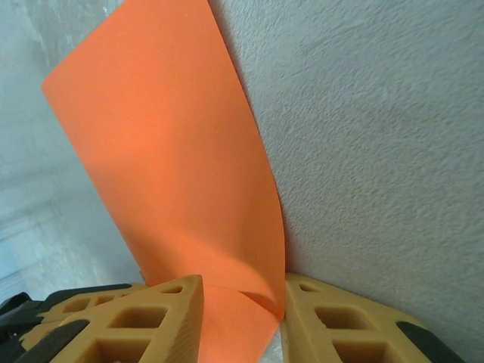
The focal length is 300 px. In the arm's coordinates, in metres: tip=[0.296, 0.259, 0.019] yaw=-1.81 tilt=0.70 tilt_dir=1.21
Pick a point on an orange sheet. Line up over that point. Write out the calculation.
Orange sheet: at (147, 98)
Spot straight below the gripper: (254, 277)
Gap right in the picture ≈ -0.047 m
Gap up in the picture ≈ 0.054 m
Picture right, in the arm's axes = (cos(yaw), sin(yaw)) = (cos(-1.81), sin(-1.81)) = (-0.237, -0.972)
Picture up, in the arm's axes = (-sin(yaw), cos(yaw)) = (0.972, -0.237)
Move = gap right * picture right + gap up * picture up = -0.047 * (-0.237, -0.972) + 0.054 * (0.972, -0.237) = (0.064, 0.033) m
Target = tip + move = (0.296, 0.259) + (0.064, 0.033) = (0.360, 0.292) m
Length of the move = sqrt(0.064^2 + 0.033^2) = 0.072 m
Lined up already (within 0.02 m)? 0.072 >= 0.02, so no
